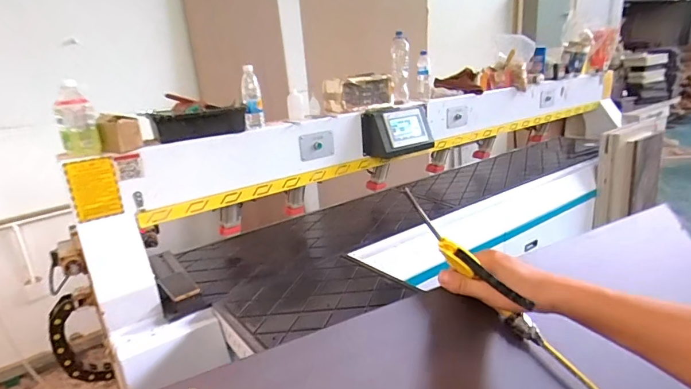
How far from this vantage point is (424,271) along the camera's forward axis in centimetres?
166.6

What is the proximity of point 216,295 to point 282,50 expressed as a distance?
1.65 m

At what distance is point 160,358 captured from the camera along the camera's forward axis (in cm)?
115.0

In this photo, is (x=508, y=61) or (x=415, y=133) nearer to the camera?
(x=415, y=133)

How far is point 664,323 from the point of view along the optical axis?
41.4 cm

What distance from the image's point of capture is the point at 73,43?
2.04m

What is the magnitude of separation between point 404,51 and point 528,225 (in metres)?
1.07

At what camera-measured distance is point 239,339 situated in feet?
3.66

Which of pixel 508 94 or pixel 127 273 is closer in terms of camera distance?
pixel 127 273

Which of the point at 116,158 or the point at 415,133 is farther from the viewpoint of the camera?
the point at 415,133

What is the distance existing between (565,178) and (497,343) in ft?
6.99

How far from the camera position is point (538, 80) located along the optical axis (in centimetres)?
246.5

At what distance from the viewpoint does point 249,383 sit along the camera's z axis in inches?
14.44

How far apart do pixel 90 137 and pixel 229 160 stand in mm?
439

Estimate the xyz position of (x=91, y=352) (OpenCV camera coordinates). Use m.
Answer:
(-1.396, 0.869, 2.305)

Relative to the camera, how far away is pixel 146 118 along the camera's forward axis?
1.27 m

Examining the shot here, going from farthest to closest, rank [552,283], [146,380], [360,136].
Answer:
[360,136] > [146,380] > [552,283]

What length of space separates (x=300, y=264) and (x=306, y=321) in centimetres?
29.0

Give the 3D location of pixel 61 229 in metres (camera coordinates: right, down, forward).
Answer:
(-1.465, 0.179, 2.164)

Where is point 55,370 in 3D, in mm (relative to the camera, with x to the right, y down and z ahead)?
(-1410, 859, 2040)

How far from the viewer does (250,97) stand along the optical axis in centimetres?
138.9

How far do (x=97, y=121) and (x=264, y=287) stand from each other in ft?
2.27

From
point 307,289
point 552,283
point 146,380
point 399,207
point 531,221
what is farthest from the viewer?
point 531,221
